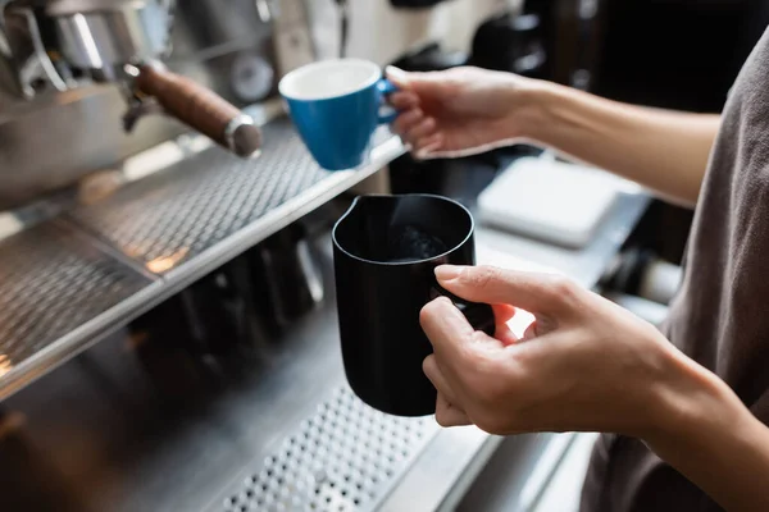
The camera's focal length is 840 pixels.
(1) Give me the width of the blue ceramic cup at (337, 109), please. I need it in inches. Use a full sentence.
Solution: The true width of the blue ceramic cup at (337, 109) is 3 in.
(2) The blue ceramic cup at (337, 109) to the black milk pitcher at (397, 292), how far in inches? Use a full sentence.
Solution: Measured in 3D, the distance from the blue ceramic cup at (337, 109) to the black milk pitcher at (397, 292) is 7 in.
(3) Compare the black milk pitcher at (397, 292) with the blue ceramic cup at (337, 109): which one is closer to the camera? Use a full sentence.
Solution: Out of the black milk pitcher at (397, 292) and the blue ceramic cup at (337, 109), closest to the camera is the black milk pitcher.
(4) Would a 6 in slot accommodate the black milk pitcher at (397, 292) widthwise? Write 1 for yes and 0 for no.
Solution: 1
